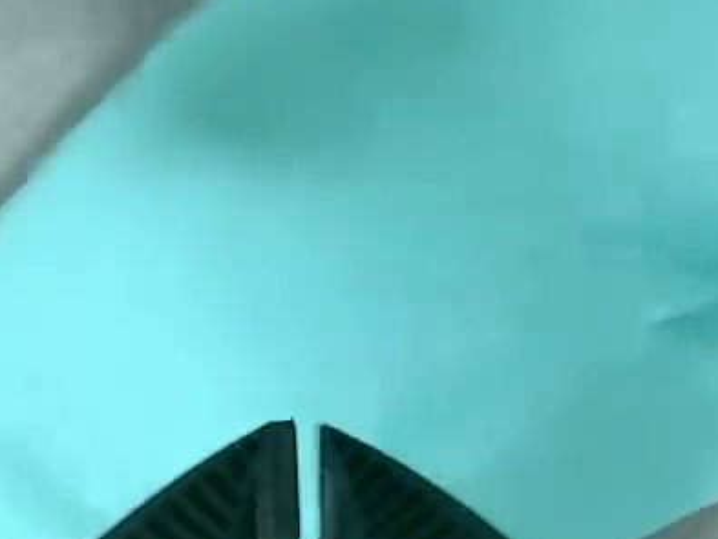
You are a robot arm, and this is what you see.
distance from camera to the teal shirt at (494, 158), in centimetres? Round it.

Around 16 cm.

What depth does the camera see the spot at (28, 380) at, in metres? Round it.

Somewhere near 0.18 m.

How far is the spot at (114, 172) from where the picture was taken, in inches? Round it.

Depth: 6 in.

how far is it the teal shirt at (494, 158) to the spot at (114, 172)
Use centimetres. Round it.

About 8 cm, straight-line.

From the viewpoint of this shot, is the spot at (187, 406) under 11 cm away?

no

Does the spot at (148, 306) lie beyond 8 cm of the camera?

yes

